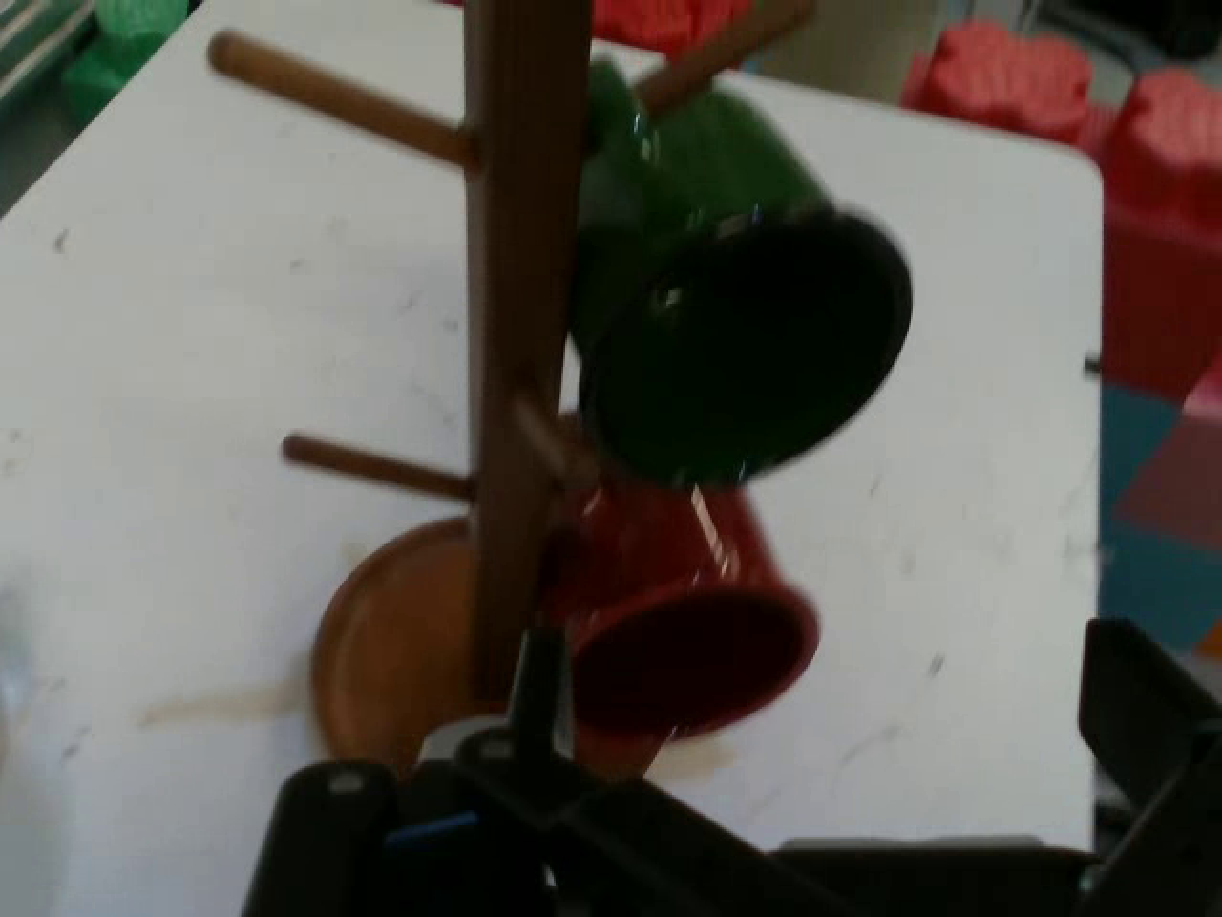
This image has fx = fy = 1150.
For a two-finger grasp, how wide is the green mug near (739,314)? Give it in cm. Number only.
8.6

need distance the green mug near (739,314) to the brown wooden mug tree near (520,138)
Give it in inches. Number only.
3.8

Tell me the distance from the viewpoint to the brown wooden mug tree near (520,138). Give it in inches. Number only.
10.0

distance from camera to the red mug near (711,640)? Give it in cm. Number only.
44.5

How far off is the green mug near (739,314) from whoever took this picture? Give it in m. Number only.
0.326

